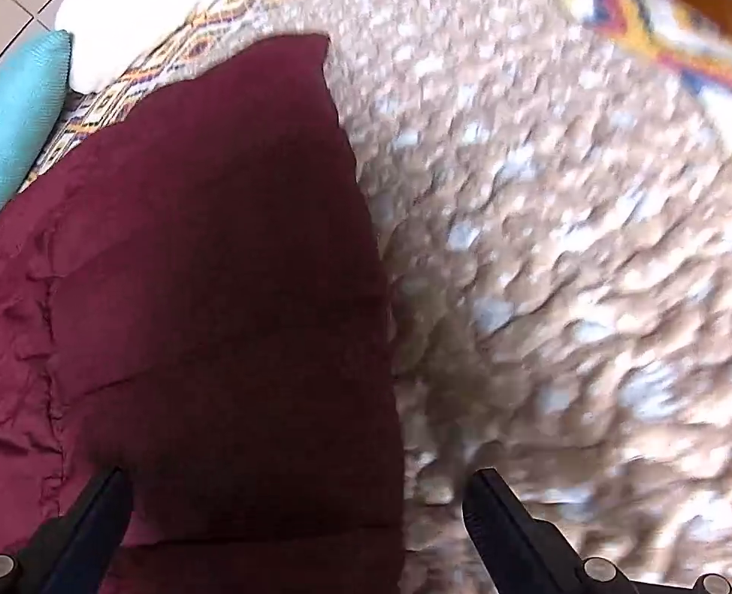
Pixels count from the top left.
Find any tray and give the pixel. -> This photo doesn't show any tray.
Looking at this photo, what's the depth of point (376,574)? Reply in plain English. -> From the viewpoint of this photo, point (376,574) is 10.3 cm away.
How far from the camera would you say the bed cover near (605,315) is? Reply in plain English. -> The estimated depth of the bed cover near (605,315) from the camera is 12.4 cm.
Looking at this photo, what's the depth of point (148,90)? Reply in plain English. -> Point (148,90) appears at a camera distance of 45.2 cm.
